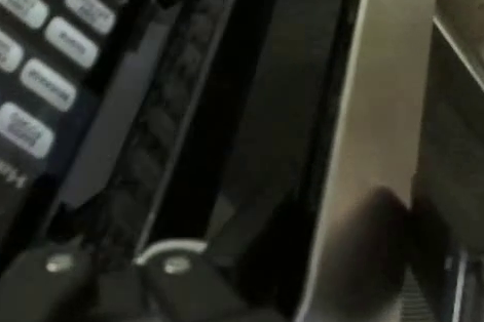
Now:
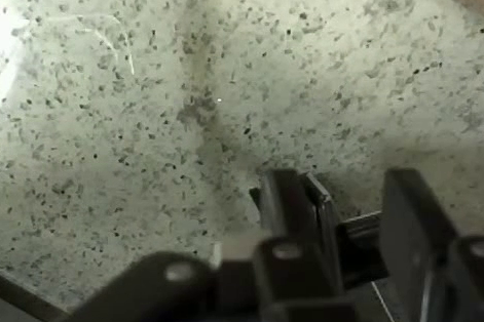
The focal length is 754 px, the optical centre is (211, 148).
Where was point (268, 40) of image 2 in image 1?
out of view
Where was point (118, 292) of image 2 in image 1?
on the gripper
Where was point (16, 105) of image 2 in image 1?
out of view
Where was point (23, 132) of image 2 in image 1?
out of view
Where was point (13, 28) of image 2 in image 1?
out of view
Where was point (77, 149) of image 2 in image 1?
out of view
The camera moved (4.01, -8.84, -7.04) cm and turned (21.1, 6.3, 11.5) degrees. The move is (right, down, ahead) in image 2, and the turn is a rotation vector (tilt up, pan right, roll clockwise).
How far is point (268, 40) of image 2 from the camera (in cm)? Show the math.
In image 1: out of view, so can't triangulate
Depth by eye: about 33.9 cm
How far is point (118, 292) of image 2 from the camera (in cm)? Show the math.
In image 1: it moves with the camera, so can't triangulate
Depth by eye: about 11.4 cm
